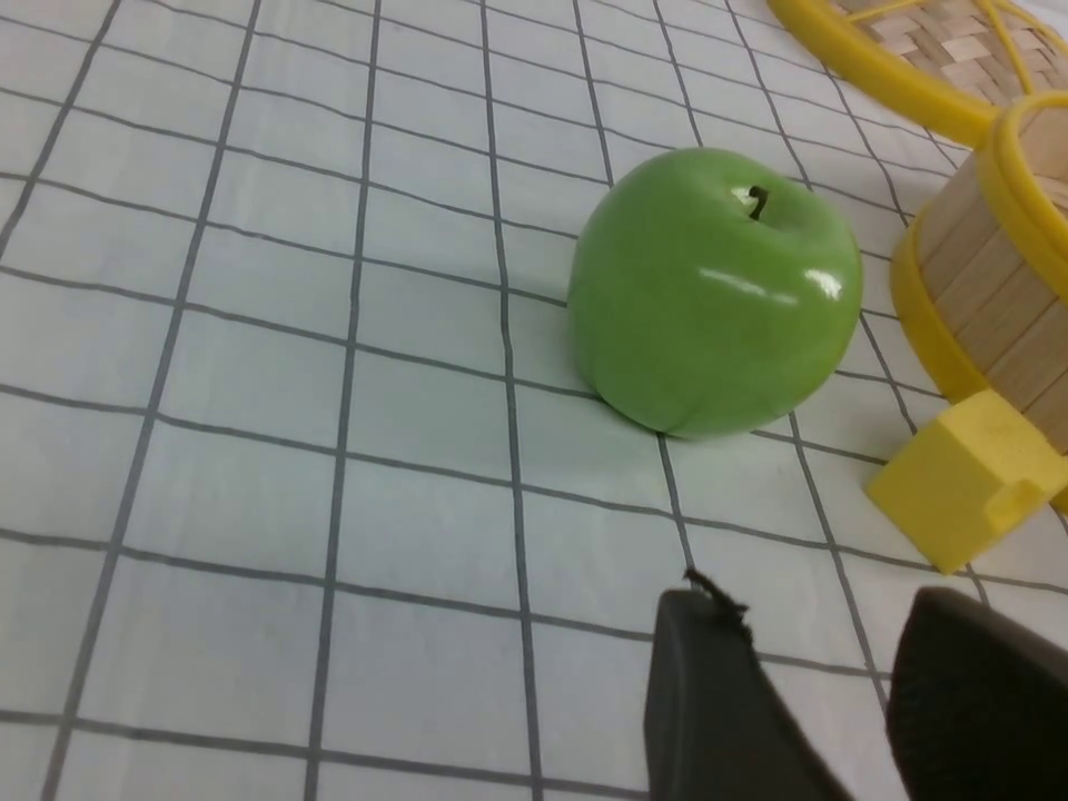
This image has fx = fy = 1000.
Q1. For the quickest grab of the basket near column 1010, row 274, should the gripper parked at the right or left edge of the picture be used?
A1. Right.

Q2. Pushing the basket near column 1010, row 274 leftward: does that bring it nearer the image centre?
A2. Yes.

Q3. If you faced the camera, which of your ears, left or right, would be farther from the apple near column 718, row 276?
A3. Right.

